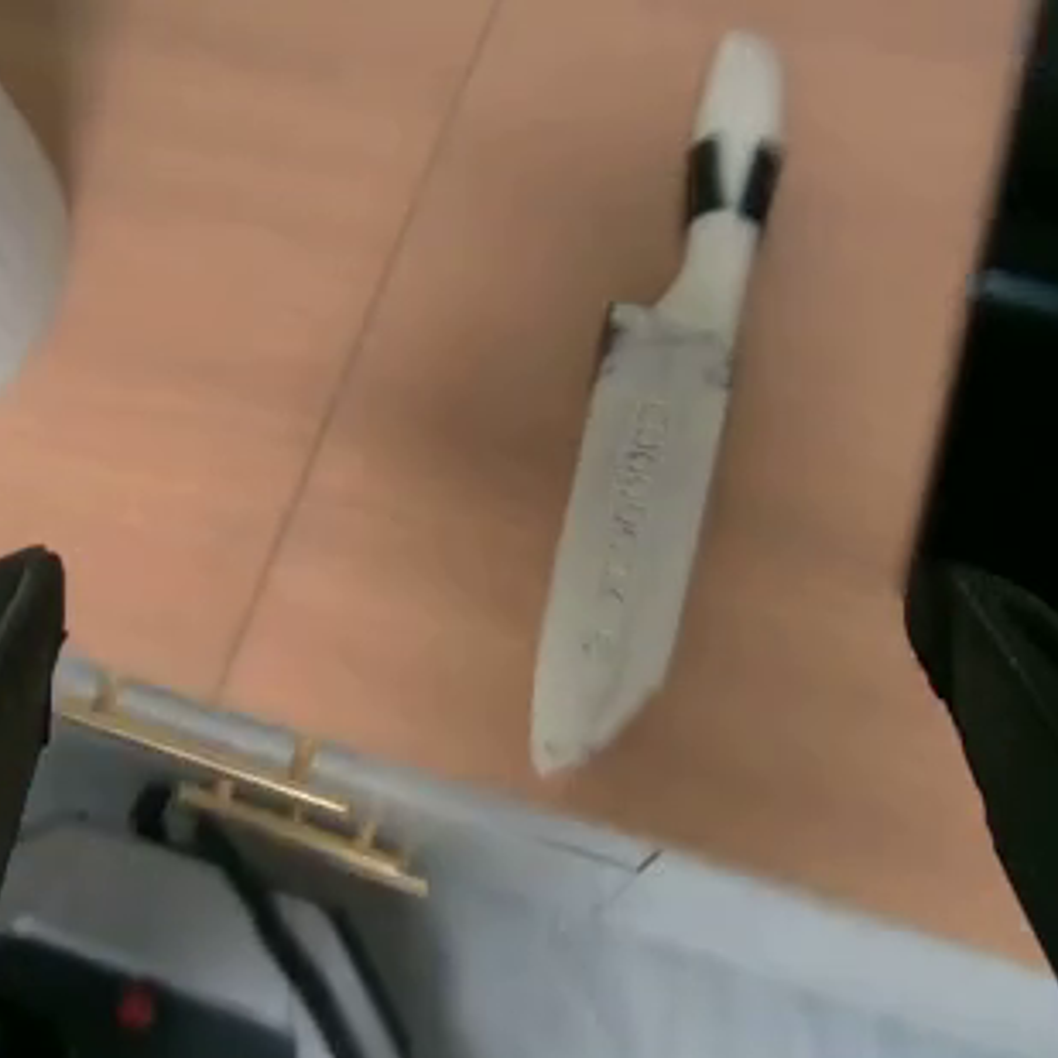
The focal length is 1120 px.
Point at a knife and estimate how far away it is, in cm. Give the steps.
Position in the image: (648, 446)
Opposite edges: (594, 391), (721, 420)
Apparent span = sqrt((721 - 594)^2 + (420 - 391)^2) = 130 px
Physical span: about 4.3 cm
Distance = focal length * physical span / apparent span = 1120 * 4.3 / 130 = 37.0 cm
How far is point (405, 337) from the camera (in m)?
0.404
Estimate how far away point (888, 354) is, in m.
0.389
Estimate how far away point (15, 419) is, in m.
0.402
